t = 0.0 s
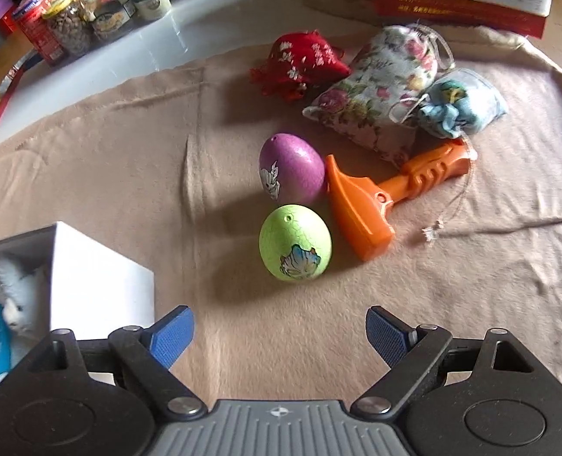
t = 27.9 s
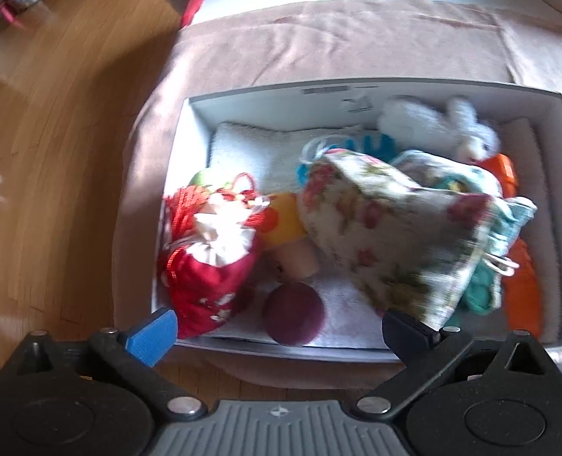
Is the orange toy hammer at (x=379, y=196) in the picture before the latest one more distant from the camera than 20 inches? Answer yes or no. no
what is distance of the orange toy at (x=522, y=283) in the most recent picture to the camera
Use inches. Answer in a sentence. The z-distance from the camera to the orange toy at (x=522, y=283) in the most recent picture is 7.2 inches.
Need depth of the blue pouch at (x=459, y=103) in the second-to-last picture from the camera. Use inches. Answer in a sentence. The z-distance from the camera to the blue pouch at (x=459, y=103) in the second-to-last picture is 8.5 inches.
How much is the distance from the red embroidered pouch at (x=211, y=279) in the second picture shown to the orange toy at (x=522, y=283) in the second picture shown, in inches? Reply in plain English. Straight-line distance, the red embroidered pouch at (x=211, y=279) in the second picture shown to the orange toy at (x=522, y=283) in the second picture shown: 8.6 inches.
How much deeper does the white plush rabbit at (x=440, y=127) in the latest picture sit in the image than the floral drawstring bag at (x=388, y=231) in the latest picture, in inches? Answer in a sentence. Along the optical axis, the white plush rabbit at (x=440, y=127) in the latest picture is offset behind the floral drawstring bag at (x=388, y=231) in the latest picture by 3.1 inches.
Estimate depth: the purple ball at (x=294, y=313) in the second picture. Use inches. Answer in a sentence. Looking through the camera, the purple ball at (x=294, y=313) in the second picture is about 8.5 inches away.
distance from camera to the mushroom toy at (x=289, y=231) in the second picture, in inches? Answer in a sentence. The distance from the camera to the mushroom toy at (x=289, y=231) in the second picture is 9.0 inches.
